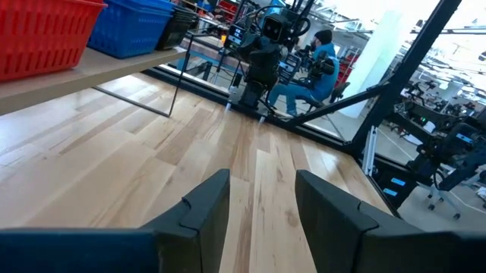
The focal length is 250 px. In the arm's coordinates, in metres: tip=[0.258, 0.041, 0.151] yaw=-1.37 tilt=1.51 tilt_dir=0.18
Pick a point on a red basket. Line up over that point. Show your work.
Red basket: pixel (46, 26)
Going straight down, the gripper lands: below the picture
Error right in the picture ~ -0.153 m
Error up in the picture ~ 0.081 m
Picture right, in the arm's axes = (cos(yaw), sin(yaw)) = (cos(-1.37), sin(-1.37)) = (0.199, -0.980)
Picture up, in the arm's axes = (-sin(yaw), cos(yaw)) = (0.980, 0.199)
Move = error right * picture right + error up * picture up = -0.153 * (0.199, -0.980) + 0.081 * (0.980, 0.199) = (0.049, 0.166) m
New position = tip + move = (0.258, 0.041) + (0.049, 0.166) = (0.307, 0.207) m
Distance to move = sqrt(0.049**2 + 0.166**2) = 0.173 m
Lined up already (within 0.02 m)? 0.173 >= 0.02, so no
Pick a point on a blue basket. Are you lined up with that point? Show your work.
Blue basket: pixel (132, 21)
Going straight down, the gripper lands: below the picture
Error right in the picture ~ -0.147 m
Error up in the picture ~ 0.196 m
Picture right, in the arm's axes = (cos(yaw), sin(yaw)) = (cos(-1.37), sin(-1.37)) = (0.199, -0.980)
Picture up, in the arm's axes = (-sin(yaw), cos(yaw)) = (0.980, 0.199)
Move = error right * picture right + error up * picture up = -0.147 * (0.199, -0.980) + 0.196 * (0.980, 0.199) = (0.163, 0.183) m
New position = tip + move = (0.258, 0.041) + (0.163, 0.183) = (0.421, 0.224) m
Distance to move = sqrt(0.163**2 + 0.183**2) = 0.245 m
Lined up (within 0.02 m)? 0.245 >= 0.02, so no
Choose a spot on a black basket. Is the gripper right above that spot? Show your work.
Black basket: pixel (184, 18)
Going straight down, the gripper lands: below the picture
Error right in the picture ~ -0.123 m
Error up in the picture ~ 0.319 m
Picture right, in the arm's axes = (cos(yaw), sin(yaw)) = (cos(-1.37), sin(-1.37)) = (0.199, -0.980)
Picture up, in the arm's axes = (-sin(yaw), cos(yaw)) = (0.980, 0.199)
Move = error right * picture right + error up * picture up = -0.123 * (0.199, -0.980) + 0.319 * (0.980, 0.199) = (0.288, 0.184) m
New position = tip + move = (0.258, 0.041) + (0.288, 0.184) = (0.546, 0.225) m
Distance to move = sqrt(0.288**2 + 0.184**2) = 0.342 m
Lined up (within 0.02 m)? 0.342 >= 0.02, so no
